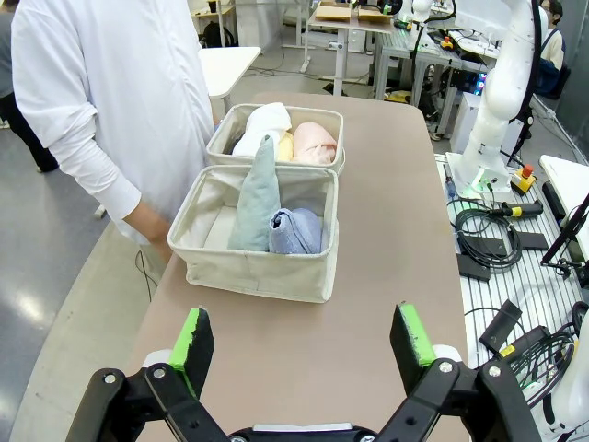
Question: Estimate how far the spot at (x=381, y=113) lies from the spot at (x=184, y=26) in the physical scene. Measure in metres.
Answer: 0.682 m

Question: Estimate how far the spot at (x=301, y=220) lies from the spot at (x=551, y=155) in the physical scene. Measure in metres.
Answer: 3.277 m

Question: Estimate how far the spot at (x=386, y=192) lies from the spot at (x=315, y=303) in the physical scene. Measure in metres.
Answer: 0.345 m

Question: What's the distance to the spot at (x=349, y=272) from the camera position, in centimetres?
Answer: 63.8 cm

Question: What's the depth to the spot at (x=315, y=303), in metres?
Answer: 0.594 m

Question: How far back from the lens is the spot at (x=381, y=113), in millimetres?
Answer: 1039 mm

